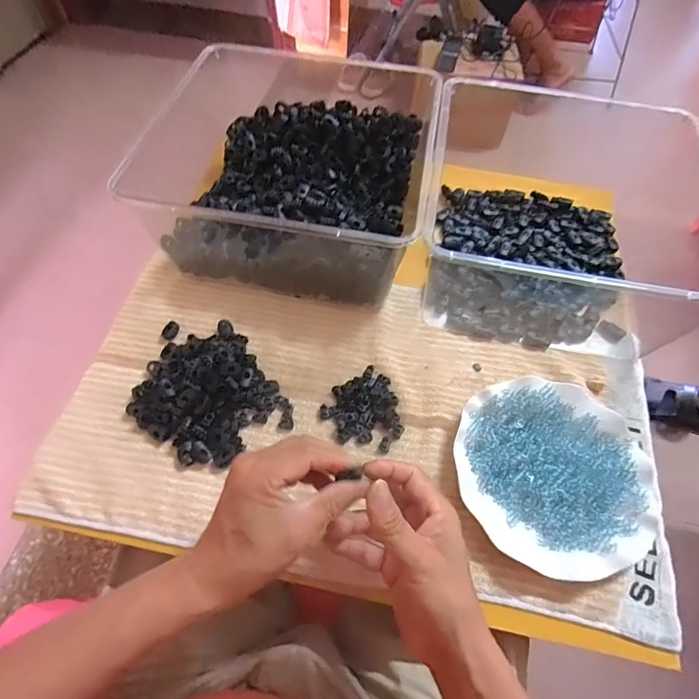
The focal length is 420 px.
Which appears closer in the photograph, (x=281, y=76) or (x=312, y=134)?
(x=312, y=134)

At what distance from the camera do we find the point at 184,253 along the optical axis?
48.5 cm

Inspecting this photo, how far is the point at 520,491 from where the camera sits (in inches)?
15.46

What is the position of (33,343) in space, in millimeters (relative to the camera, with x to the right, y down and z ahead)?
(-817, -17, 1094)

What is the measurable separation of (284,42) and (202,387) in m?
1.80

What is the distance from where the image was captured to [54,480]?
404 mm

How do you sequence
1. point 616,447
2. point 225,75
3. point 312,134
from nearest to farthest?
point 616,447
point 312,134
point 225,75

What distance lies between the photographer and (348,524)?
33.7cm

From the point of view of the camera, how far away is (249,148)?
0.57 meters

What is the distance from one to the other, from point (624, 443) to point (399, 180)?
1.262 feet

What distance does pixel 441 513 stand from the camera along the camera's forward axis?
1.028ft

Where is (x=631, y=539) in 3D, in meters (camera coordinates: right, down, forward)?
(0.249, 0.167, 0.373)

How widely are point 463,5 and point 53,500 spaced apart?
2122mm

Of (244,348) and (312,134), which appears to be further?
(312,134)

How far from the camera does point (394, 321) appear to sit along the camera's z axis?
1.627 feet

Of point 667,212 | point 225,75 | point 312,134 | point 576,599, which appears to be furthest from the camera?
point 225,75

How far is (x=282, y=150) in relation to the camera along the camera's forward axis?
551 millimetres

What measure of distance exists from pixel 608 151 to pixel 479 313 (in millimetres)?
1279

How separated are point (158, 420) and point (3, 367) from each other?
0.92m

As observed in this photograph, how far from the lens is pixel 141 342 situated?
475 millimetres

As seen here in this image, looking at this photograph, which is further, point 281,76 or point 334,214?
point 281,76

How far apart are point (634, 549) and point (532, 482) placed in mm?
96

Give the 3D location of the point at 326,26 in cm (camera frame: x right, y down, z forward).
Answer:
(-8.5, -120.9, 158.4)
